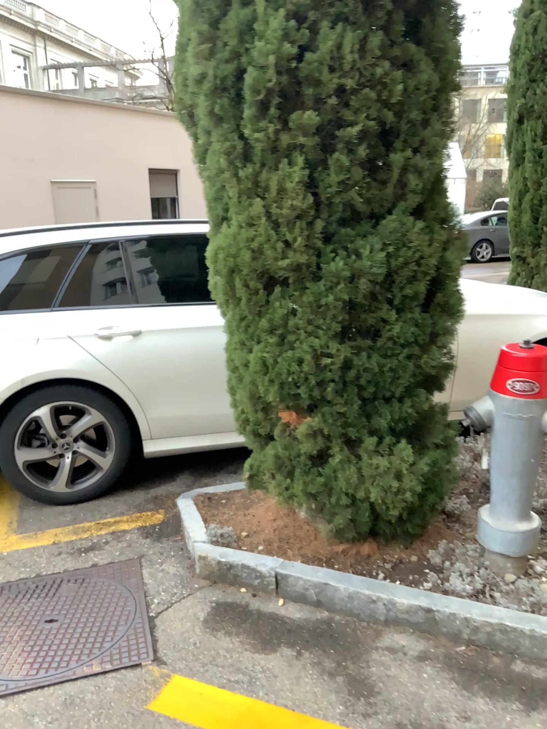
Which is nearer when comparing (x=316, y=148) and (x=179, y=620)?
(x=316, y=148)

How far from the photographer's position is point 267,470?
242 cm

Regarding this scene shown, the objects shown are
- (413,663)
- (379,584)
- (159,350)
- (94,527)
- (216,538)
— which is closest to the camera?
(413,663)

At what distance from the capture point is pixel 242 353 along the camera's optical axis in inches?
91.1

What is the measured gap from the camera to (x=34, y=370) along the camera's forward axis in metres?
3.04

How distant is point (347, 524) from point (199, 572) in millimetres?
635

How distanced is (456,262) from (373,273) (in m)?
0.41

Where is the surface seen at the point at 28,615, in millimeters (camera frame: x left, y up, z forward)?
(910, -966, 2273)

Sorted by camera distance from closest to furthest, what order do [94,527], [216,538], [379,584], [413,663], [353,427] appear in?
[413,663]
[379,584]
[353,427]
[216,538]
[94,527]

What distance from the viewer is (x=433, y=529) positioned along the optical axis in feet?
8.96

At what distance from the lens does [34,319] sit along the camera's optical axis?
3080mm

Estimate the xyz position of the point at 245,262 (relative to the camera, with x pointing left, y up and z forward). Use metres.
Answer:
(0.09, 0.33, 2.10)

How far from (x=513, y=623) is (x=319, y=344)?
1.09m

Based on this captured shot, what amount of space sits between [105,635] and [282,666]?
0.65m

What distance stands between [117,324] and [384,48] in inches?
73.9

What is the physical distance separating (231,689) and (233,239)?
1441mm

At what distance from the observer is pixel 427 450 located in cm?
242

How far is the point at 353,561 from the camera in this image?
243 centimetres

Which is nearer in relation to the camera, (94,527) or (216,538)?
(216,538)

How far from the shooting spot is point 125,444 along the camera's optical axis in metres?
3.26

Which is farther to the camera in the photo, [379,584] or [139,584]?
[139,584]

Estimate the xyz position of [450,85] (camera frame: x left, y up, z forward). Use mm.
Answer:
(-582, 887, 1992)

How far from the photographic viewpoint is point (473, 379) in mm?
3602
